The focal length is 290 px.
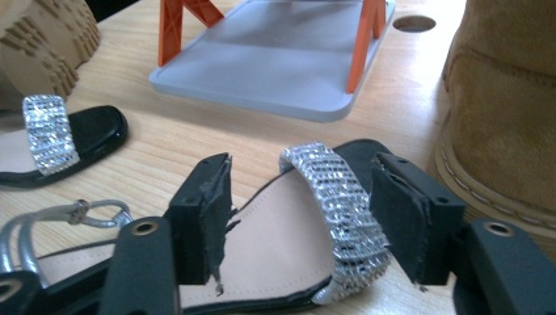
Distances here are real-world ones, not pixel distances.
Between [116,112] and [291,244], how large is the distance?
0.761ft

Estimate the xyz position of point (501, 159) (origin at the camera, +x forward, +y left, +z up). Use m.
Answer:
(0.123, -0.098, -0.001)

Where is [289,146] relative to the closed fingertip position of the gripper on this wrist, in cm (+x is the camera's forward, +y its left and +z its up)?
(12.8, -0.1, 1.5)

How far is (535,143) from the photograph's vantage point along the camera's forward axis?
11.2 centimetres

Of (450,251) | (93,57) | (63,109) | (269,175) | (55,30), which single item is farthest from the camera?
(93,57)

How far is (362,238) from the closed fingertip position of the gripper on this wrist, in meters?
0.05

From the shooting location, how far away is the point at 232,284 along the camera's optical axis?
14.9 cm

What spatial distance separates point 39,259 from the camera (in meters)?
0.14

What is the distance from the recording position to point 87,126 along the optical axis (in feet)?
0.90

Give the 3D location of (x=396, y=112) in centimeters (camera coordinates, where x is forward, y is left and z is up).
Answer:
(24.9, -10.4, 3.9)

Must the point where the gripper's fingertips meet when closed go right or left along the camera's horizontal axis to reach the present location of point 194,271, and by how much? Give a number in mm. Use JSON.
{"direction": "left", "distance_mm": 30}

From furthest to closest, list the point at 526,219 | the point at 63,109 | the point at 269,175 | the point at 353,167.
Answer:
the point at 63,109 > the point at 269,175 > the point at 353,167 > the point at 526,219

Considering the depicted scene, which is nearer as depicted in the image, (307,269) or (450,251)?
(450,251)

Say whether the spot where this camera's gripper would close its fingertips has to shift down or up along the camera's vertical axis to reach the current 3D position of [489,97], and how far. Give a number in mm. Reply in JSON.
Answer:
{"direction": "up", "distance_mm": 32}

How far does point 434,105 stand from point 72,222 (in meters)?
0.28

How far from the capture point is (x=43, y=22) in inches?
13.80

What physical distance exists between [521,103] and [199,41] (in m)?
0.37

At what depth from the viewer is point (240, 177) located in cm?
22.5

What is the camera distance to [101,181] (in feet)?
0.80

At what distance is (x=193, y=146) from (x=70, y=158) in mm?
104

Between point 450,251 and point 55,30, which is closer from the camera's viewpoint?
point 450,251

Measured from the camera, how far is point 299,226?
169 millimetres

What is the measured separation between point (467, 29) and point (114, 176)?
0.882 feet

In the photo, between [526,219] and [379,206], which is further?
[526,219]

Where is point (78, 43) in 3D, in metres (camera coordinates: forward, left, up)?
(0.407, 0.287, 0.163)

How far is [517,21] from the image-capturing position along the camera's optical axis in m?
0.10

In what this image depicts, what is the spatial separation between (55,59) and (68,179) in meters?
0.19
